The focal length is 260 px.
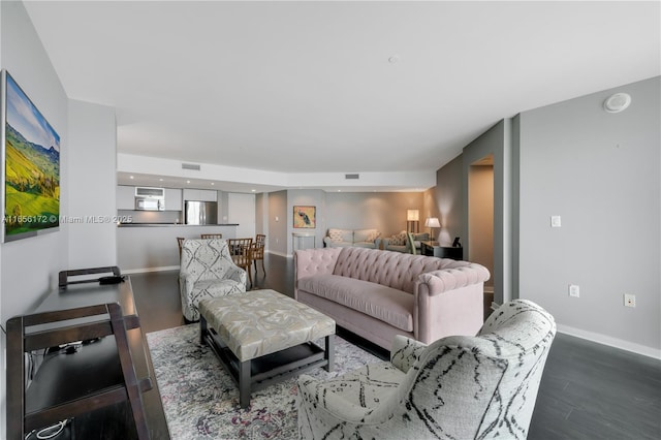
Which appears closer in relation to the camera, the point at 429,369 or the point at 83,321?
the point at 429,369

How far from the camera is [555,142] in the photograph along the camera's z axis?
3.06 meters

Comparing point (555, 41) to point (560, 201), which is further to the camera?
point (560, 201)

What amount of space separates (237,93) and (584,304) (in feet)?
14.2

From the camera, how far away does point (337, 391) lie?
1222 mm

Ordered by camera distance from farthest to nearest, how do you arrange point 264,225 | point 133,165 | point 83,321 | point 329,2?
point 264,225 > point 133,165 > point 329,2 > point 83,321

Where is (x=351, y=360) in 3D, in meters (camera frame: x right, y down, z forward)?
(0.19, 1.26, 2.36)

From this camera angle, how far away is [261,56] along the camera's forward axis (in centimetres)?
207

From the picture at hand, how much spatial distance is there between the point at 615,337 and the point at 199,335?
4.23m

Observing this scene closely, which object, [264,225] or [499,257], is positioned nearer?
[499,257]

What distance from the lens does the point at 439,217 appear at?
6988 mm

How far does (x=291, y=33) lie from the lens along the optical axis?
181 centimetres

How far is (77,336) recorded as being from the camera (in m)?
1.18

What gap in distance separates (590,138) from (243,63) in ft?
11.8

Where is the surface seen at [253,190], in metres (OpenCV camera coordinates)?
(-2.52, -0.96, 8.64)

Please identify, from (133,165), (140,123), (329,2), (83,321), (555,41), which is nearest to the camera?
(83,321)

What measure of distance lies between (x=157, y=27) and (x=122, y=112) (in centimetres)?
189

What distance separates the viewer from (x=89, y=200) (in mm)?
2686

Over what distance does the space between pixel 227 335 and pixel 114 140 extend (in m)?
2.51

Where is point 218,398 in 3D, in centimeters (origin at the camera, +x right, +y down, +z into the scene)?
(-79, 126, 187)

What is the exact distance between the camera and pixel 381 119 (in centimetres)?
347

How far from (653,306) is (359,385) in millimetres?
3164

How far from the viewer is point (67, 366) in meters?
1.46
